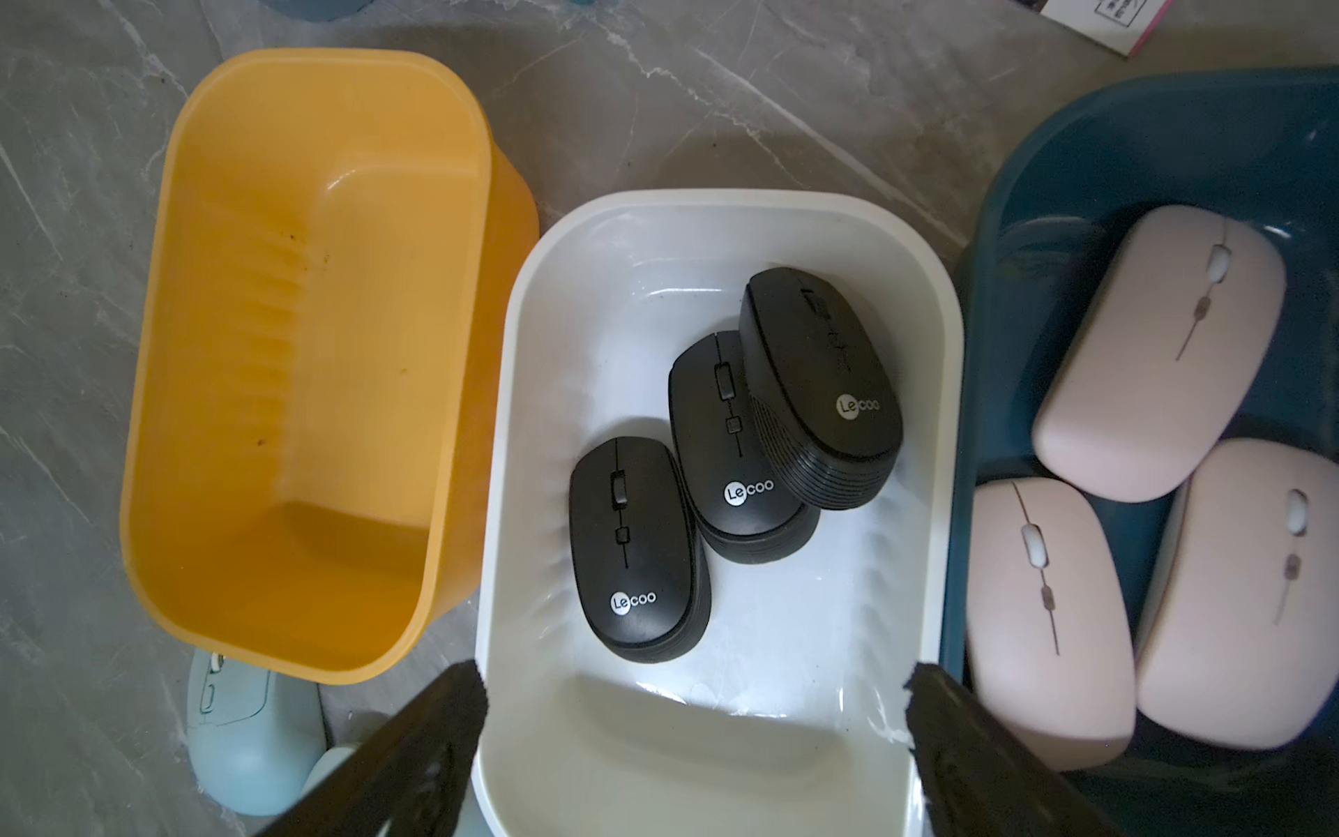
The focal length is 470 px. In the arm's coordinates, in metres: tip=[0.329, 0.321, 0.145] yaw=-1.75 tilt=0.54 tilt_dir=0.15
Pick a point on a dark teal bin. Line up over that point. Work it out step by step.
Dark teal bin: at (1049, 146)
Spot straight below the gripper: (729, 557)
Error right in the image ~ 0.107 m
Error up in the image ~ 0.136 m
Image right, in the arm's axes = (cos(yaw), sin(yaw)) = (cos(-1.75), sin(-1.75)) = (-0.178, -0.984)
Image up, in the arm's axes = (-sin(yaw), cos(yaw)) = (0.984, -0.178)
Move = error right * image right + error up * image up = 0.107 * (-0.178, -0.984) + 0.136 * (0.984, -0.178) = (0.115, -0.129) m
Goal = tip + move = (0.329, 0.321) + (0.115, -0.129) = (0.444, 0.192) m
Distance to move = sqrt(0.115**2 + (-0.129)**2) = 0.173 m
Lined up before the move (within 0.02 m)? 0.173 >= 0.02, so no
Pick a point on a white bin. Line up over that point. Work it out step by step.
White bin: at (724, 759)
Spot straight below the gripper: (729, 557)
Error right in the image ~ -0.005 m
Error up in the image ~ -0.096 m
Image right, in the arm's axes = (cos(yaw), sin(yaw)) = (cos(-1.75), sin(-1.75)) = (-0.178, -0.984)
Image up, in the arm's axes = (-sin(yaw), cos(yaw)) = (0.984, -0.178)
Move = error right * image right + error up * image up = -0.005 * (-0.178, -0.984) + (-0.096) * (0.984, -0.178) = (-0.094, 0.022) m
Goal = tip + move = (0.329, 0.321) + (-0.094, 0.022) = (0.235, 0.343) m
Distance to move = sqrt((-0.094)**2 + 0.022**2) = 0.097 m
Lined up before the move (within 0.02 m)? 0.097 >= 0.02, so no
